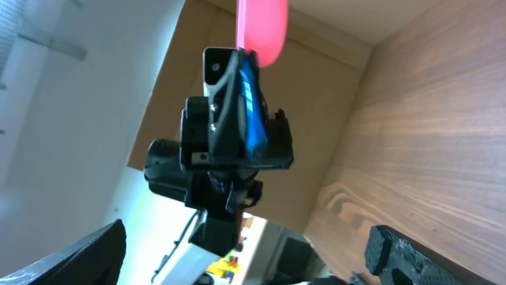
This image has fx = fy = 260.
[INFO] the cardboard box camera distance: 0.995 m
